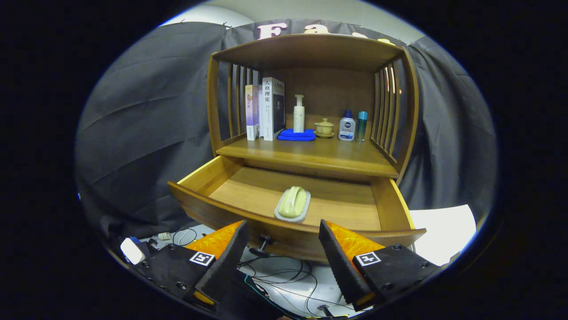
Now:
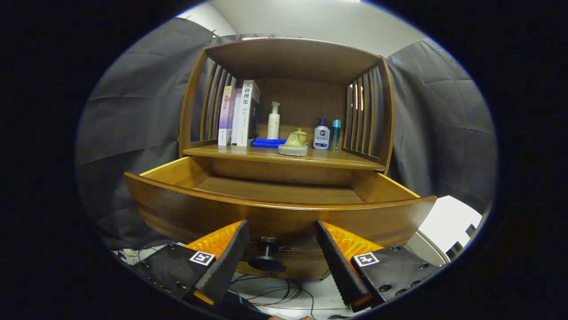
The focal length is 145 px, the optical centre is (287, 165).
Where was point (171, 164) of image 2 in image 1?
[205, 167]
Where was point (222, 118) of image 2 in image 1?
[247, 115]
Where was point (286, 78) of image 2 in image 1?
[309, 67]
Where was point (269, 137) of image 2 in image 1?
[295, 129]
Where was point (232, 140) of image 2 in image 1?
[260, 134]
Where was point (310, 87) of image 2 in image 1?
[335, 75]
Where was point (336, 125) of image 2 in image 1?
[362, 117]
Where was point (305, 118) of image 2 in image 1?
[332, 107]
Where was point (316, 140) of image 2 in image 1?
[341, 132]
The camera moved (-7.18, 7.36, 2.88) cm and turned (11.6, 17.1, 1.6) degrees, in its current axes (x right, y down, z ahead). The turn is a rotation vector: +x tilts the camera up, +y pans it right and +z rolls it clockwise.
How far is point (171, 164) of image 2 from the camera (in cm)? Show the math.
Same point in image 1: (205, 167)
Lens distortion: too large to triangulate
Estimated depth ≈ 24.2 cm
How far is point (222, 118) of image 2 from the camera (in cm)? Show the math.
Same point in image 1: (247, 115)
Lens distortion: too large to triangulate
Estimated depth ≈ 41.3 cm
